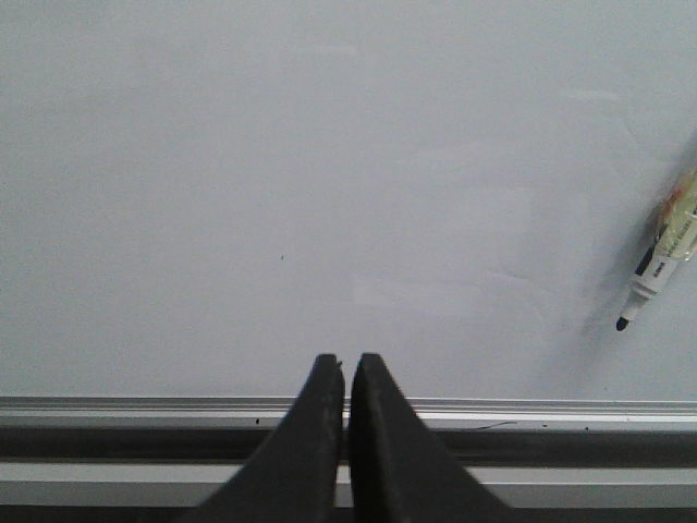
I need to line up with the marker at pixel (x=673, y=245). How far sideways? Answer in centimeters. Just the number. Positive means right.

+15.7

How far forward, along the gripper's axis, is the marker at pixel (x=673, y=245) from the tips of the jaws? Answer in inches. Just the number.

5.6

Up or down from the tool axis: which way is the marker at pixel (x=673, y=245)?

down

